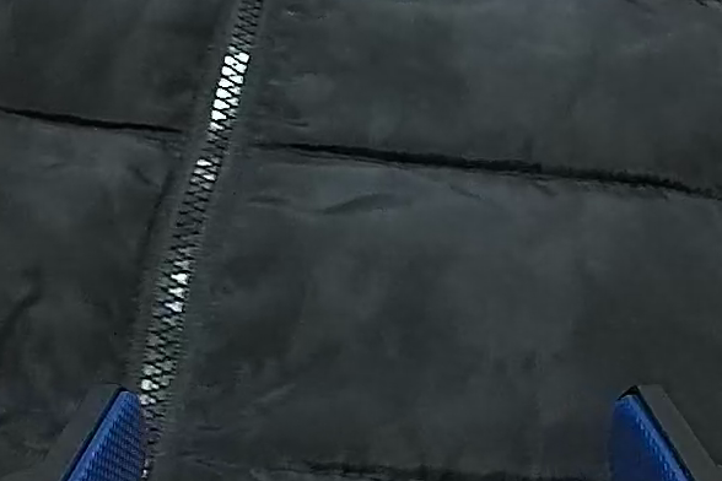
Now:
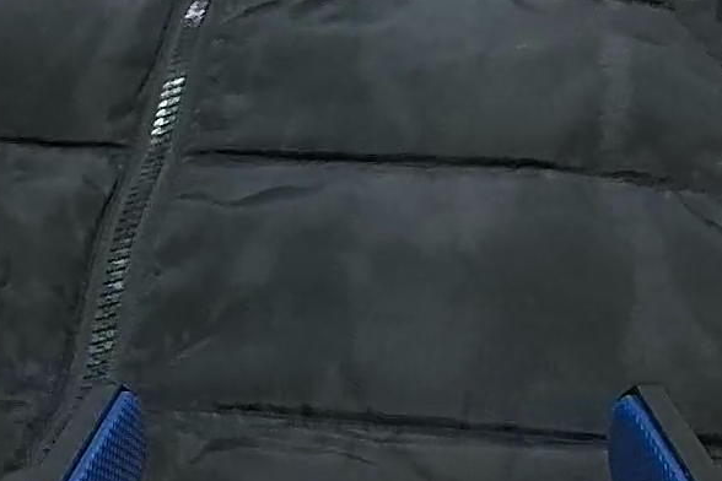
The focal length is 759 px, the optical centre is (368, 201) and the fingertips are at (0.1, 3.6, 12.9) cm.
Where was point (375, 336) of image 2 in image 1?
[487, 380]
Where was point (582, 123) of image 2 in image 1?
[699, 139]
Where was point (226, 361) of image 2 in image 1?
[314, 409]
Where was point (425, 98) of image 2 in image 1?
[530, 98]
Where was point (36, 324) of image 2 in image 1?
[75, 352]
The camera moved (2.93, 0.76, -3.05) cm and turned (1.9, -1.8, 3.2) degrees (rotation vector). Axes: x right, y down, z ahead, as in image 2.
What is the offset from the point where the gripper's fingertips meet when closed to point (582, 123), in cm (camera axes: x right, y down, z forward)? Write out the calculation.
Match in image 1: (699, 139)
Lens distortion: too large to triangulate
Depth ≈ 21.1 cm
Right of the camera ≈ 6.1 cm
Down from the camera ≈ -2.3 cm
From the fingertips = (right, down, depth) - fingertips = (6.1, -2.3, 21.1) - (0.1, 3.6, 12.9) = (6.0, -5.9, 8.2) cm
Between the fingers? no
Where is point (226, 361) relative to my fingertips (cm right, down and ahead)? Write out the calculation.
Match in image 1: (314, 409)
Lens distortion: small
Without the rotation = (314, 409) rotated by (-1.9, 1.8, -3.2) degrees = (350, 438)
Parallax in x = 350 - 226 = 124 px
Pixels from centre = 350 - 368 = -18 px
Depth = (focal length × move right - pixels from centre × move ahead) / parallax = (759 × 2.93 - (-18) × (-3.05)) / 124 = (2223.87 - 54.9) / 124 = 2168.97 / 124 = 17.5 cm
Right of the camera ≈ -3.4 cm
Down from the camera ≈ 3.8 cm
From the fingertips = (right, down, depth) - fingertips = (-3.4, 3.8, 17.5) - (0.1, 3.6, 12.9) = (-3.5, 0.2, 4.6) cm
Between the fingers? no
